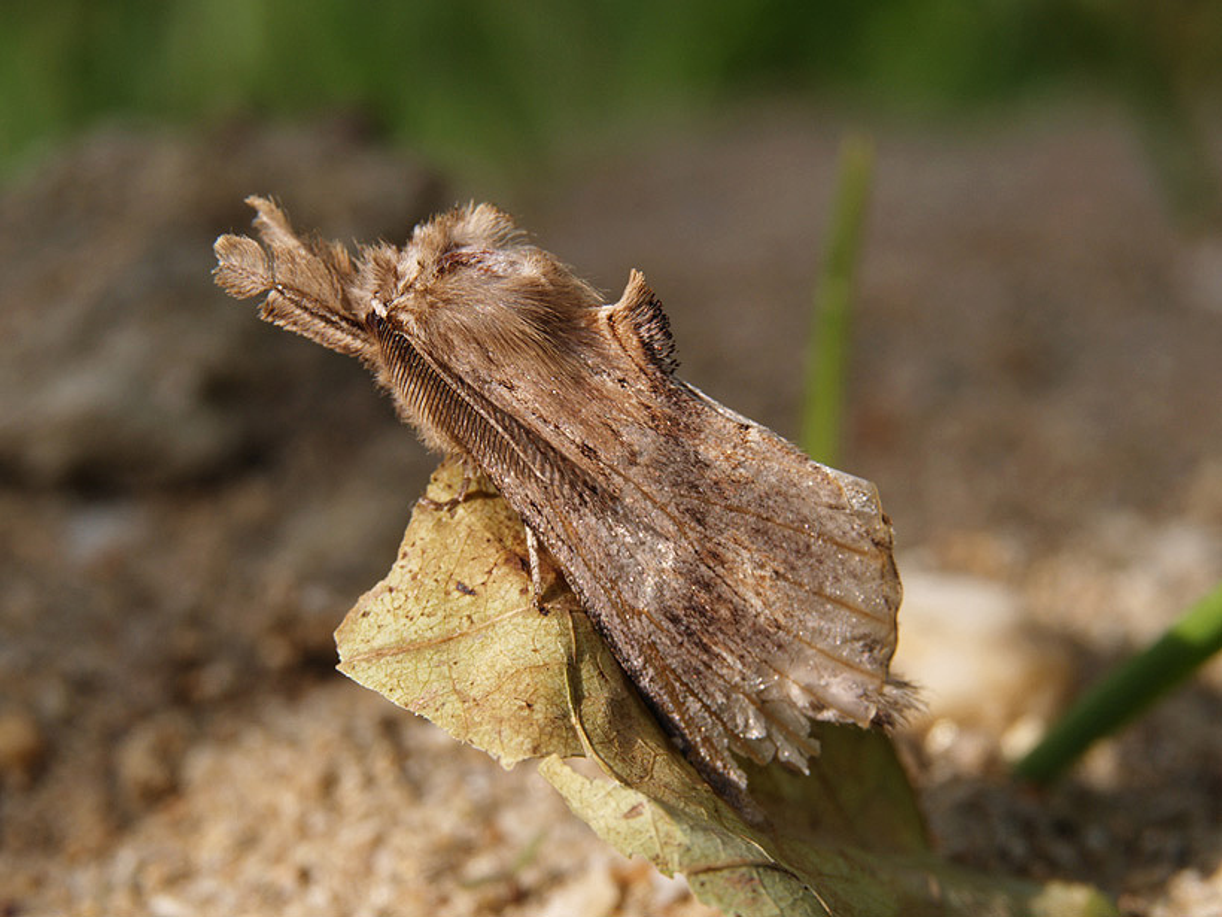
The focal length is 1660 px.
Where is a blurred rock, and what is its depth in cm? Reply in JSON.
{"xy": [975, 655], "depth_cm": 7.1}
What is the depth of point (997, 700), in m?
0.07
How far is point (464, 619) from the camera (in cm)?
4.9
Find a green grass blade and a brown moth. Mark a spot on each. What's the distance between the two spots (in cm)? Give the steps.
Green grass blade: at (835, 306), depth ~ 6.9 cm
Brown moth: at (614, 477), depth ~ 4.8 cm
Difference in the image plane ~ 1.2 cm
Depth difference = 6.9 - 4.8 = 2.1 cm
Distance = sqrt(difference in the image plane**2 + depth difference**2) = sqrt(1.2**2 + 2.1**2) = 2.4 cm
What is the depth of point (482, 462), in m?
0.05
